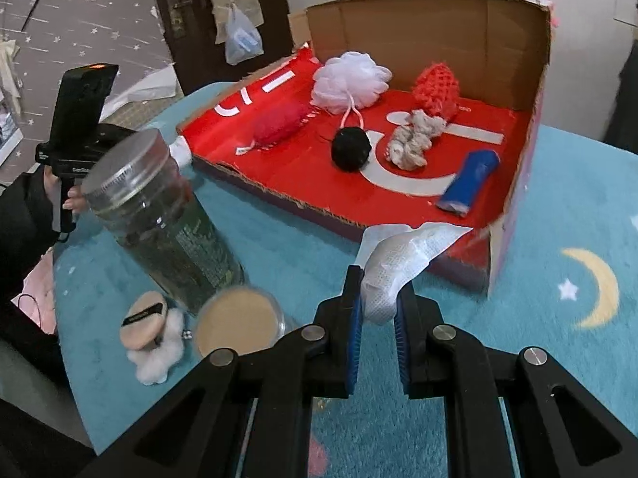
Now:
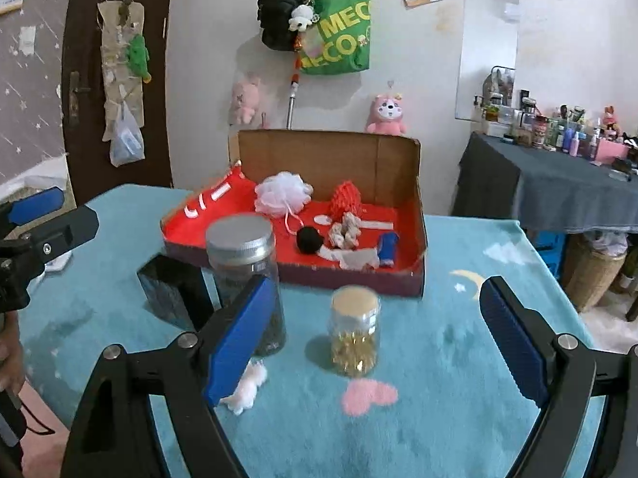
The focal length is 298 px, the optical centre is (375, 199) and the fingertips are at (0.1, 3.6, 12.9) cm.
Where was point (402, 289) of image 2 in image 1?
[449, 271]
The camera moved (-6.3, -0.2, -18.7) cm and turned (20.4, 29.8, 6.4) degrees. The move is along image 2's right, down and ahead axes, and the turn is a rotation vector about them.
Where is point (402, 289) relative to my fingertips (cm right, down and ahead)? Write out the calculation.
Same point in image 1: (449, 271)
Lens distortion: small
With the camera's turn undone = (449, 271) rotated by (-20.4, -29.8, -6.4) degrees = (304, 401)
Disparity in y = 401 − 289 = 112 px
Pixels from centre = 401 − 199 = 202 px
Depth = (focal length × move down − pixels from centre × move ahead) ÷ disparity = (298 × (-0.2) − 202 × (-18.7)) ÷ 112 = (-59.6 − (-3777.4)) ÷ 112 = 3717.8 ÷ 112 = 33.2 cm
Right of the camera ≈ 3.1 cm
Down from the camera ≈ 10.4 cm
From the fingertips = (right, down, depth) − fingertips = (3.1, 10.4, 33.2) − (0.1, 3.6, 12.9) = (3.0, 6.8, 20.3) cm
Between the fingers? no
